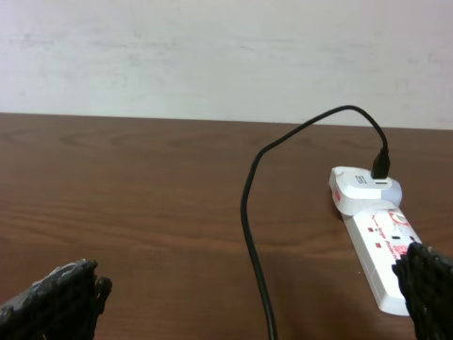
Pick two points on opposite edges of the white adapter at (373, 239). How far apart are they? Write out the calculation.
Actual size ≈ 6.4 cm
Endpoints: (354, 248), (409, 225)
Apparent size = sqrt((409 - 354)^2 + (248 - 225)^2) = 60 px
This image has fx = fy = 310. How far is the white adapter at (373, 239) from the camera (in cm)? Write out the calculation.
Depth = focal length * actual size / apparent size = 310 * 6.4 / 60 = 33.1 cm
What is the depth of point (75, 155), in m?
0.483
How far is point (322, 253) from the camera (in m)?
0.320
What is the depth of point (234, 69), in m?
0.563
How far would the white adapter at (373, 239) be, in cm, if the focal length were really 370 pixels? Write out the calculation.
Depth = focal length * actual size / apparent size = 370 * 6.4 / 60 = 39.5 cm
